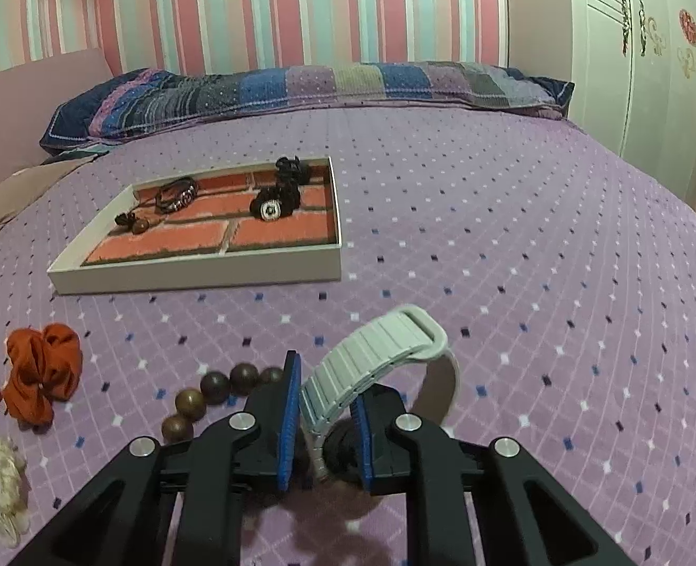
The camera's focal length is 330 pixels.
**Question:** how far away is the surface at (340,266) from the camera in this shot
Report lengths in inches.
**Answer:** Somewhere near 10.9 in.

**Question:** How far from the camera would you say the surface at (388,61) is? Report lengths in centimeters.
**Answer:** Somewhere near 139.6 cm.

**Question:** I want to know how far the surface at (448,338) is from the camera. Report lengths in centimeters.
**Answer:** Its depth is about 22.7 cm.

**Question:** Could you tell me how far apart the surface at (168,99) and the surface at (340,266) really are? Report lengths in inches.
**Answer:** Approximately 45.4 in.

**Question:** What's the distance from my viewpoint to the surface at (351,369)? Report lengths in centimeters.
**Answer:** 9.1 cm from the camera.

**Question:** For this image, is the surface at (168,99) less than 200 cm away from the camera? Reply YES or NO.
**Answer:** YES

